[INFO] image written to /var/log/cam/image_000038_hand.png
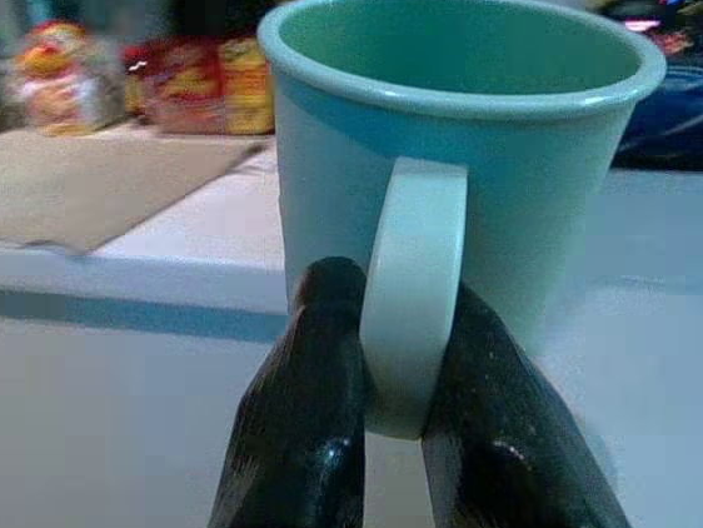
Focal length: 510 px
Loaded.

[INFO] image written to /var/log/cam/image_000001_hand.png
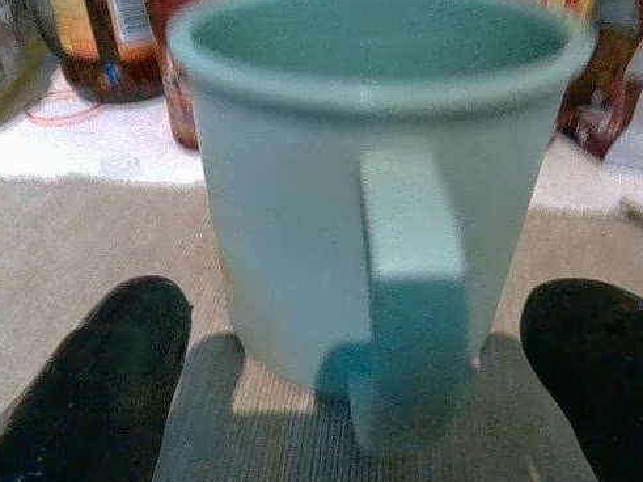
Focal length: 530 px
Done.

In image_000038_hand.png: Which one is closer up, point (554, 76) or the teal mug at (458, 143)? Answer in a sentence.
The nearer to the camera, of point (554, 76) and the teal mug at (458, 143), is the teal mug at (458, 143).
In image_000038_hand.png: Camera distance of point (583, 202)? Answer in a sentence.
The distance between the camera and point (583, 202) comes out to 4.3 inches.
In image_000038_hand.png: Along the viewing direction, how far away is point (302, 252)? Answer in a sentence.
The camera sees point (302, 252) at a depth of 5.0 inches.
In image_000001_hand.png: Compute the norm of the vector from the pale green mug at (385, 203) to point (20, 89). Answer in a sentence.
Between the pale green mug at (385, 203) and point (20, 89), the distance is 10.6 inches.
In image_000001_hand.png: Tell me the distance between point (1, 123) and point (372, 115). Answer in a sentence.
The Euclidean distance from point (1, 123) to point (372, 115) measures 9.3 inches.
